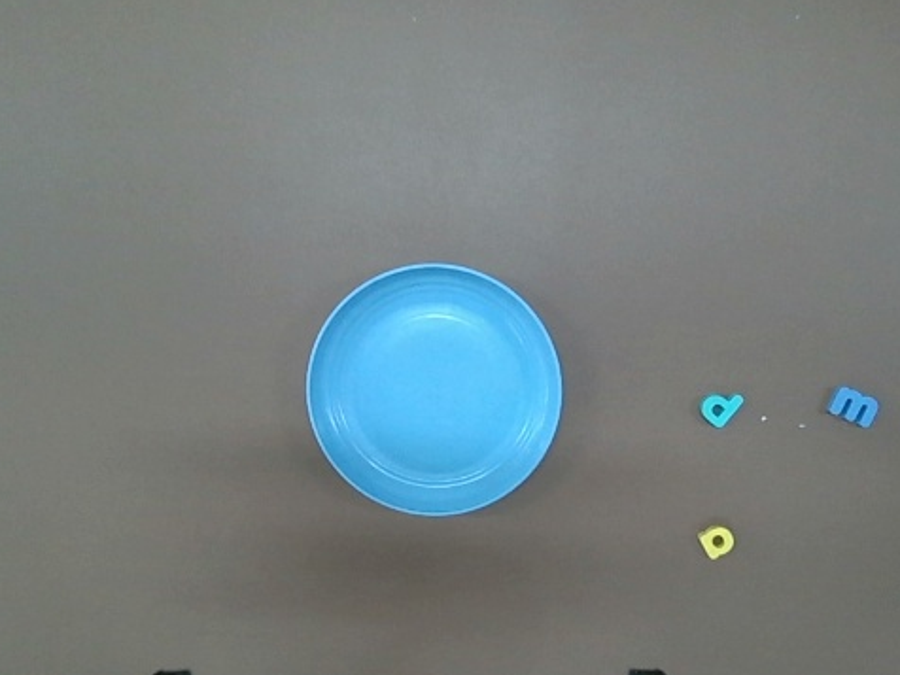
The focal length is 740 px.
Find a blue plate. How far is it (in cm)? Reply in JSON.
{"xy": [435, 382], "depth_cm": 58.4}
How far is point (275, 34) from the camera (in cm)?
54.2
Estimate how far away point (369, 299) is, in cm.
56.4
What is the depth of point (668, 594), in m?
0.623
